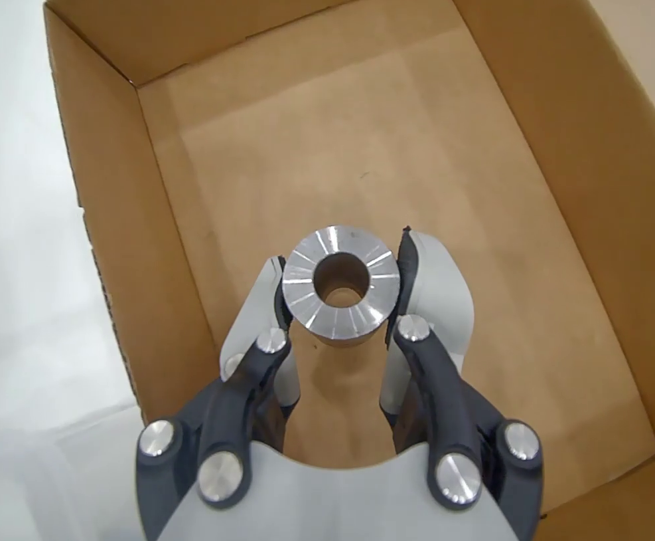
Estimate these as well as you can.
A straight line from the box at (x=352, y=120) to pixel (x=117, y=443) would be 9 in long.
The box at (x=352, y=120) appears at a camera distance of 7 in.
Going straight from pixel (x=596, y=291) to pixel (x=517, y=127) covers 4 in.
Along the camera's viewing axis, pixel (x=517, y=127) is 6 in out.
From where the picture was taken, pixel (x=604, y=14) is about 4 in away.
